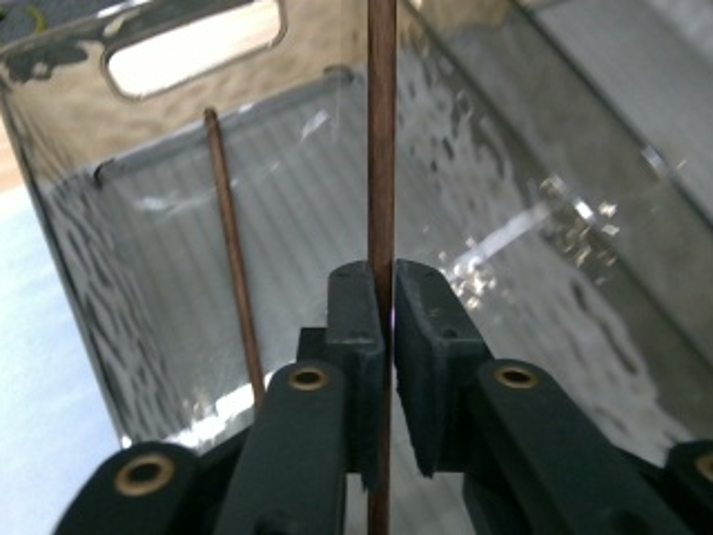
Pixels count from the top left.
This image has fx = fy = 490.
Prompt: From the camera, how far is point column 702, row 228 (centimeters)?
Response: about 15.5 cm

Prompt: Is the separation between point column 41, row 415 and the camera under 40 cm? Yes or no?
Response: yes

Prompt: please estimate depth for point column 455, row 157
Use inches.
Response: about 8.2 in

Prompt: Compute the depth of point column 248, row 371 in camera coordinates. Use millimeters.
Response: about 205 mm

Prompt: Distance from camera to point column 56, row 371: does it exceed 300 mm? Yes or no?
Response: no

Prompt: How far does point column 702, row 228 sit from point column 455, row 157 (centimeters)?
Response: about 9.3 cm

